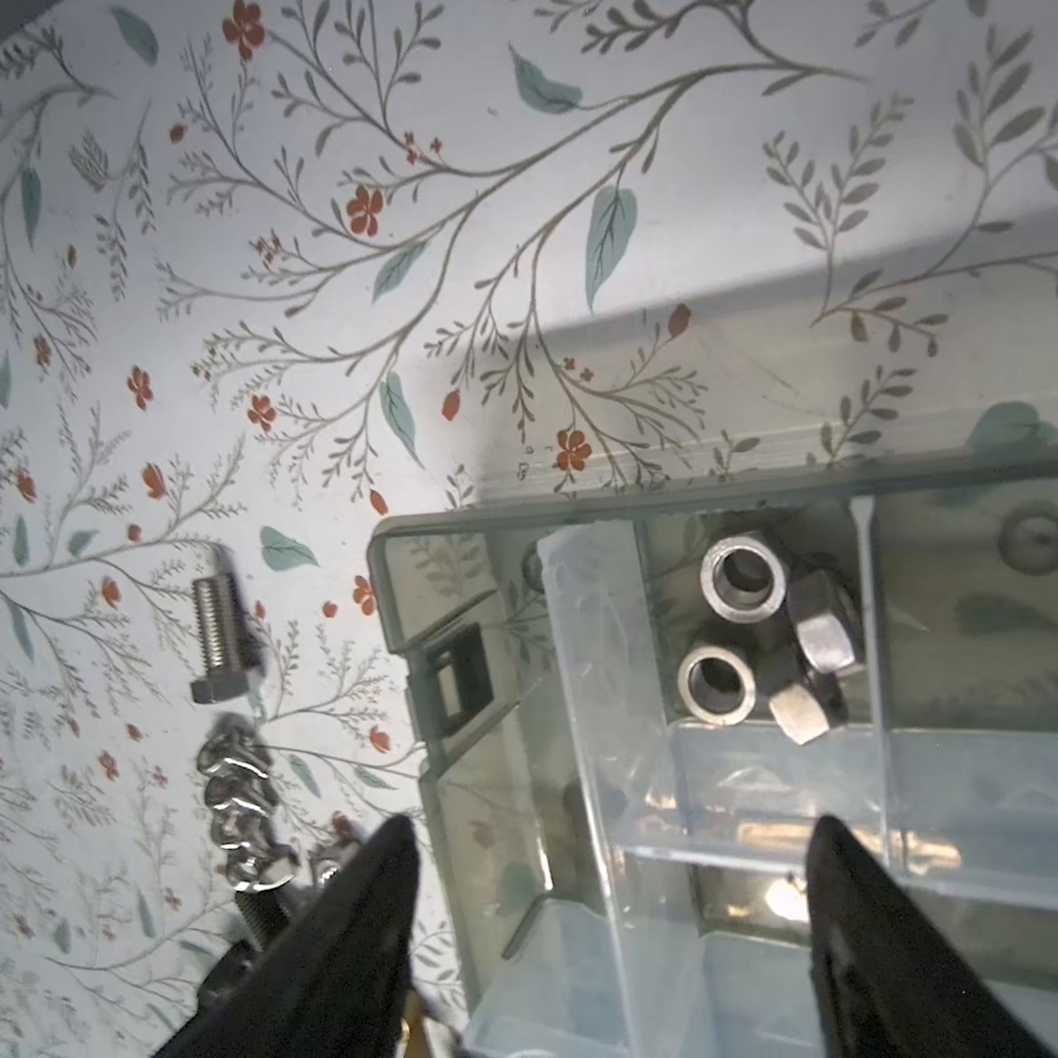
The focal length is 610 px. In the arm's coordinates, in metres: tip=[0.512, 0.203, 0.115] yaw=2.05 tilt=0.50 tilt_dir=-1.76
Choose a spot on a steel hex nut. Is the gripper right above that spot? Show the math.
Steel hex nut: at (822, 611)
Where the gripper would land: (730, 638)
Error right in the image ≈ 0.025 m
Error up in the image ≈ 0.015 m
Image right, in the arm's axes = (cos(yaw), sin(yaw)) = (cos(2.05), sin(2.05)) = (-0.461, 0.887)
Image up, in the arm's axes = (-sin(yaw), cos(yaw)) = (-0.887, -0.461)
Move = error right × image right + error up × image up = 0.025 × (-0.461, 0.887) + 0.015 × (-0.887, -0.461) = (-0.025, 0.015) m
Goal = tip + move = (0.512, 0.203) + (-0.025, 0.015) = (0.487, 0.218) m
Distance to move = √((-0.025)² + 0.015²) = 0.029 m
Lined up (within 0.02 m)? 0.029 ≥ 0.02, so no
